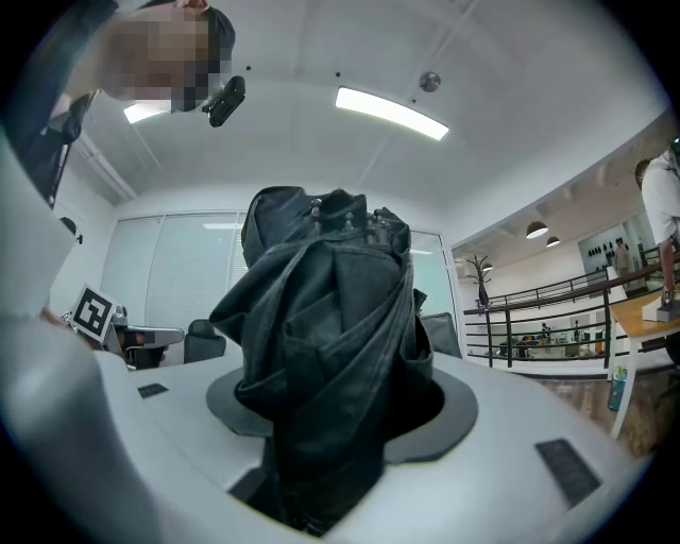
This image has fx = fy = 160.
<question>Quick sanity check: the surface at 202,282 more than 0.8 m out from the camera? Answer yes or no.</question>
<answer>Yes.</answer>
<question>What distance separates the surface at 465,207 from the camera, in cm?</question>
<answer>It's roughly 212.3 cm from the lens.</answer>
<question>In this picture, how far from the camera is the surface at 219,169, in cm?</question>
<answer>168.5 cm.</answer>
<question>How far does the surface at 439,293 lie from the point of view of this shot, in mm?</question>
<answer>It's about 2170 mm away.</answer>
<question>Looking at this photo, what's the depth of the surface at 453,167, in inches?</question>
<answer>Estimated at 87.5 in.</answer>
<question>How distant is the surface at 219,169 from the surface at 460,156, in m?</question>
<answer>About 3.774 m, straight-line.</answer>
